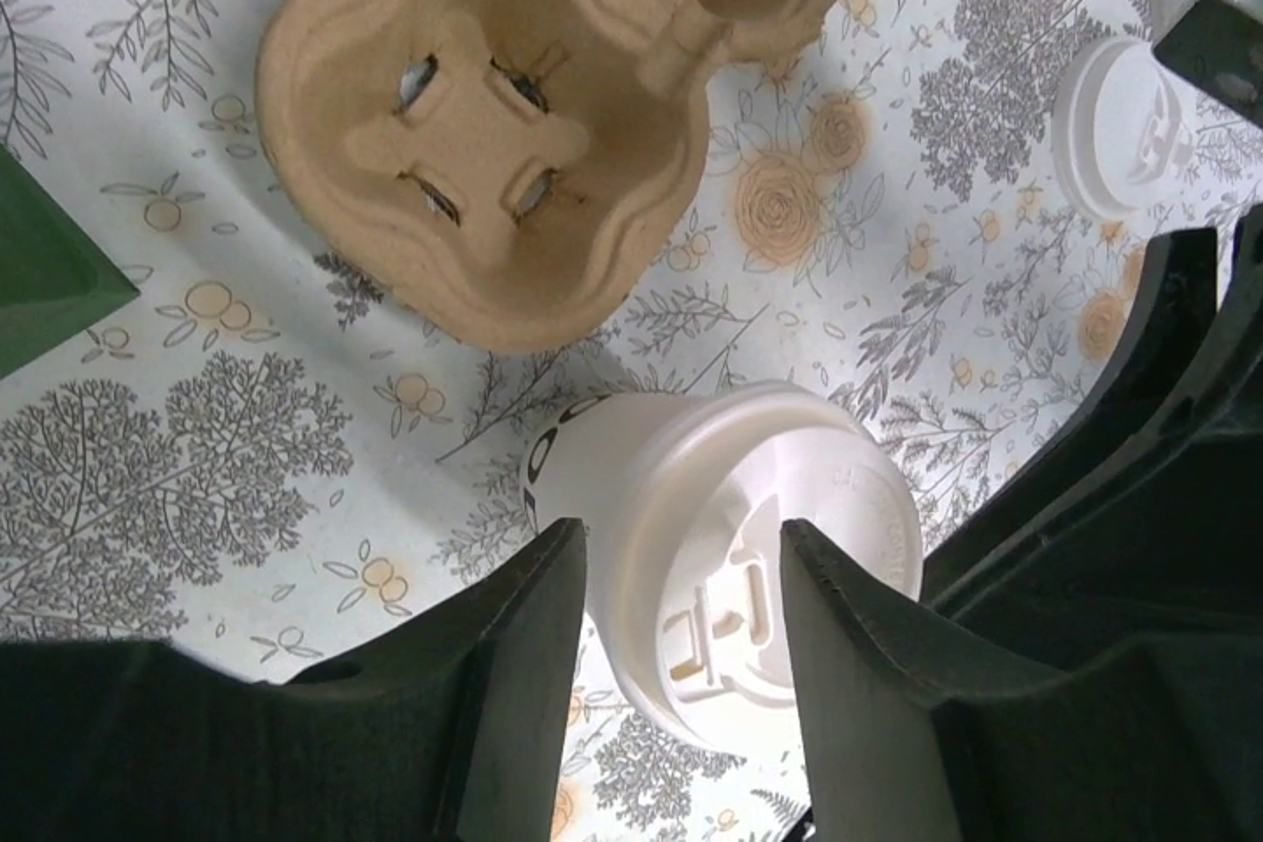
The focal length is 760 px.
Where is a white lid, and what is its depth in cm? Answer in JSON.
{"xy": [1123, 106], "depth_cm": 36.2}
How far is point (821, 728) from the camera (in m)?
0.099
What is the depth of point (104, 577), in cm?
20.9
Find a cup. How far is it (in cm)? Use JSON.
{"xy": [685, 472], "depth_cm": 15.6}
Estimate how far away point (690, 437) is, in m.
0.159
